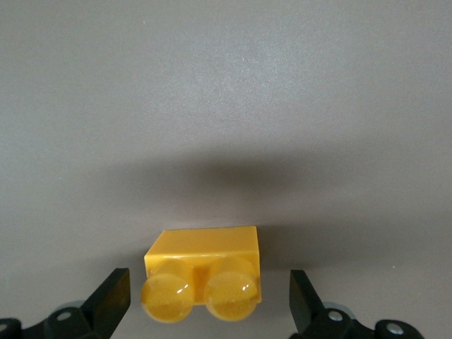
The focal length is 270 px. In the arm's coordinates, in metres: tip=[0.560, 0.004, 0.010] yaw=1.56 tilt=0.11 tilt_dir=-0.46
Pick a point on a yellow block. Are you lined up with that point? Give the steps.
Yellow block: pixel (204, 275)
Spot straight below the gripper: (211, 276)
Gap right in the picture ≈ -0.001 m
Gap up in the picture ≈ 0.010 m
Picture right, in the arm's axes = (cos(yaw), sin(yaw)) = (cos(1.56), sin(1.56)) = (0.011, 1.000)
Picture up, in the arm's axes = (-sin(yaw), cos(yaw)) = (-1.000, 0.011)
Move = gap right × picture right + gap up × picture up = -0.001 × (0.011, 1.000) + 0.010 × (-1.000, 0.011) = (-0.010, -0.001) m
Goal = tip + move = (0.560, 0.004) + (-0.010, -0.001) = (0.550, 0.003) m
Length of the move = √((-0.010)² + (-0.001)²) = 0.010 m
Lined up (within 0.02 m)? 0.010 < 0.02, so yes
